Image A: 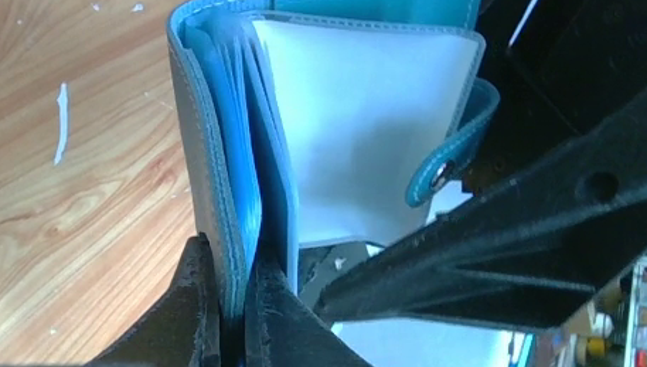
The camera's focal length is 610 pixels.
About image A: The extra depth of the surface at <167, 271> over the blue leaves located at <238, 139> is 0.19 m.
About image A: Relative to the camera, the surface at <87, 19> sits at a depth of 0.25 m.
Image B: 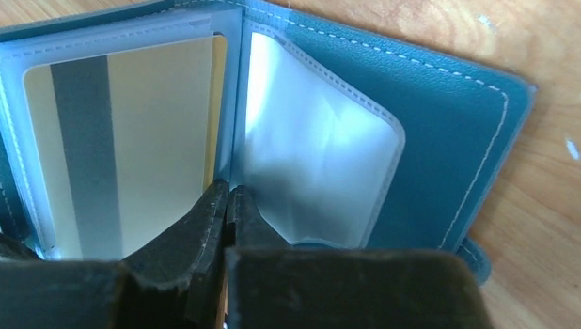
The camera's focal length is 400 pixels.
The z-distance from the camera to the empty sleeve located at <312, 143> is 0.11 m.
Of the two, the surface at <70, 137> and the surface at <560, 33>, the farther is the surface at <70, 137>.
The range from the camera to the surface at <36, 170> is 0.10 m.
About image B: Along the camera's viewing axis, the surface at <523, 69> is 0.08 m out.
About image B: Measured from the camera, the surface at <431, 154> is 0.10 m away.
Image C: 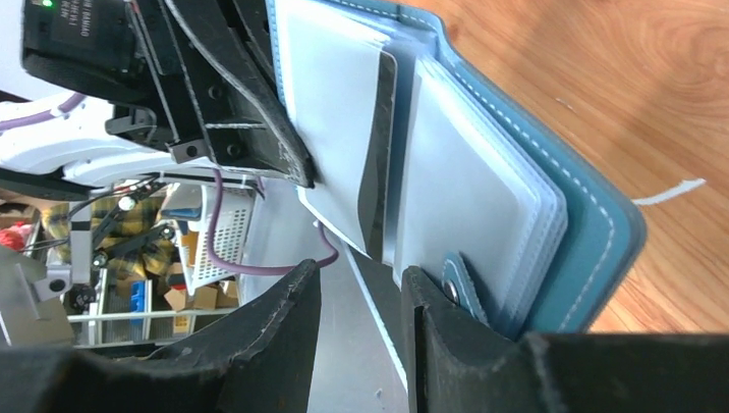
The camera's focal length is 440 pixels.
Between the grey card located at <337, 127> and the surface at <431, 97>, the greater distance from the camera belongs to the grey card located at <337, 127>.
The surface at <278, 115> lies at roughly 0.18 m from the camera.
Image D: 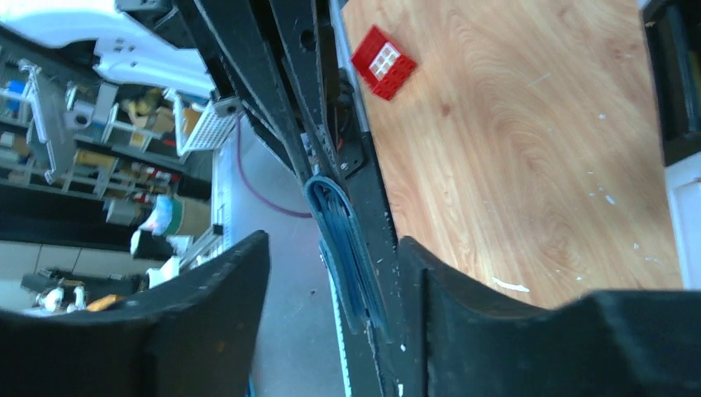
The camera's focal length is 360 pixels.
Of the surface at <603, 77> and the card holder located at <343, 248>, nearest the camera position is the card holder located at <343, 248>.
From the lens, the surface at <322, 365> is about 0.49 m away.
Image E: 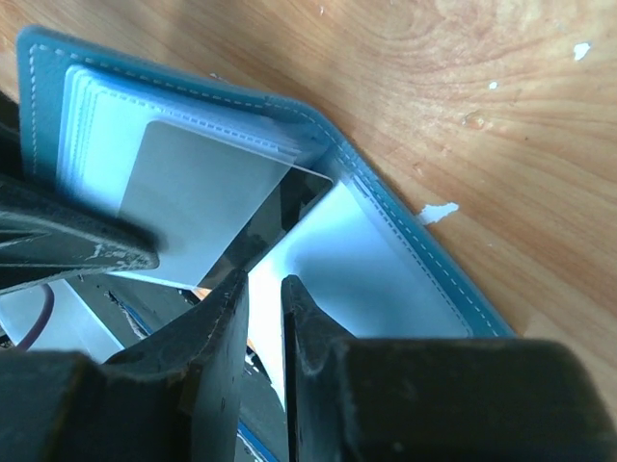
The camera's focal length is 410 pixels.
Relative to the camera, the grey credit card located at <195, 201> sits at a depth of 0.12 m.
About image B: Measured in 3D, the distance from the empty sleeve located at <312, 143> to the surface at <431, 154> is 0.03 m.
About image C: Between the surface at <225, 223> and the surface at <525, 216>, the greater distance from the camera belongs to the surface at <225, 223>.
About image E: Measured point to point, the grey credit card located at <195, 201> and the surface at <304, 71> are 0.05 m apart.
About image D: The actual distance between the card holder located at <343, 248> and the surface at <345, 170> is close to 0.39 m.
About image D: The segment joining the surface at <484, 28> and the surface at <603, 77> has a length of 0.15 m.
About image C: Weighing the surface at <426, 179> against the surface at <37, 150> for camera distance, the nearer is the surface at <426, 179>.
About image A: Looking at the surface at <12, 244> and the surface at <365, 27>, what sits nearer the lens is the surface at <365, 27>.
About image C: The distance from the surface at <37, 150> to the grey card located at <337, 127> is 0.38 m.
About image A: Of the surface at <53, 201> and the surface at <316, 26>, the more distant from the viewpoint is the surface at <53, 201>.
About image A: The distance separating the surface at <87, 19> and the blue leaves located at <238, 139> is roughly 0.17 m.
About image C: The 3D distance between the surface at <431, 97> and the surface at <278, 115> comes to 0.09 m.
